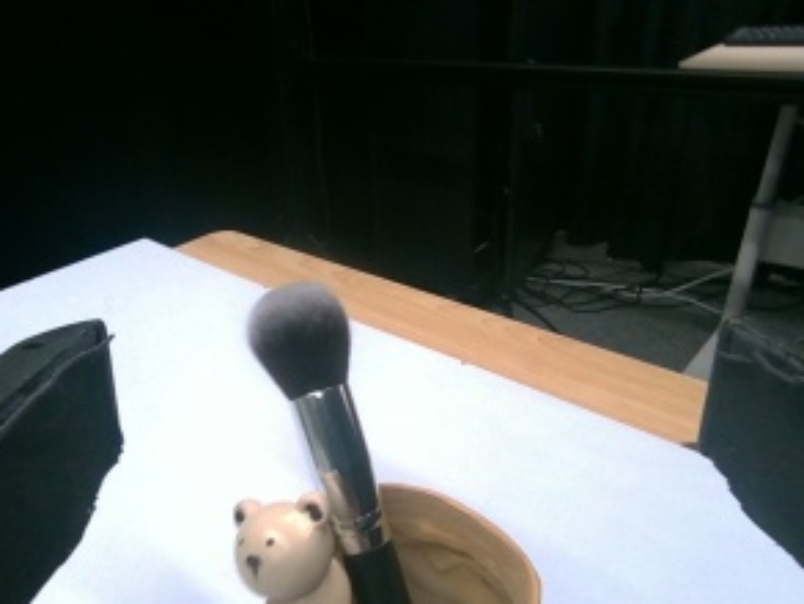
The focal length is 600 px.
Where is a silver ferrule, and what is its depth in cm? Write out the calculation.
Location: (327, 415)
Edge pixels: (319, 390), (371, 546)
Apparent size = √((371 - 319)² + (546 - 390)²) = 164 px
Actual size ≈ 4.9 cm
Distance = focal length · actual size / apparent size = 600 · 4.9 / 164 = 17.9 cm
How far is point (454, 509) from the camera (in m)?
0.19
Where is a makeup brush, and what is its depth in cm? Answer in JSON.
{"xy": [300, 325], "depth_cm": 18.5}
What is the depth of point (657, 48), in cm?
166.9
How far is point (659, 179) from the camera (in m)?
1.80
